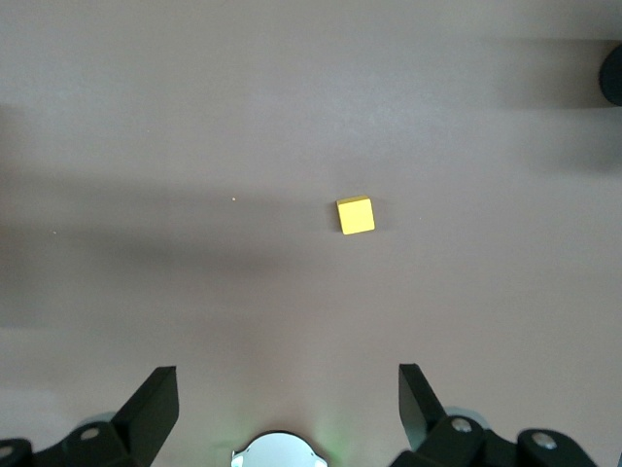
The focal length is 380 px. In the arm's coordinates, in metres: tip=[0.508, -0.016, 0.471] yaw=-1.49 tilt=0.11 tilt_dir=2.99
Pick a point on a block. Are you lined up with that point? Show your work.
Block: pixel (355, 209)
Where the gripper would land: (310, 209)
Gap right in the picture: about 0.069 m
Gap up in the picture: about 0.006 m
Picture right, in the arm's axes = (cos(yaw), sin(yaw)) = (cos(-1.49), sin(-1.49)) = (0.081, -0.997)
Picture up, in the arm's axes = (-sin(yaw), cos(yaw)) = (0.997, 0.081)
Move = gap right * picture right + gap up * picture up = 0.069 * (0.081, -0.997) + 0.006 * (0.997, 0.081) = (0.012, -0.068) m
Goal = tip + move = (0.508, -0.016) + (0.012, -0.068) = (0.520, -0.084) m
Distance to move = sqrt(0.012^2 + (-0.068)^2) = 0.069 m
Lined up (within 0.02 m)? 0.069 >= 0.02, so no
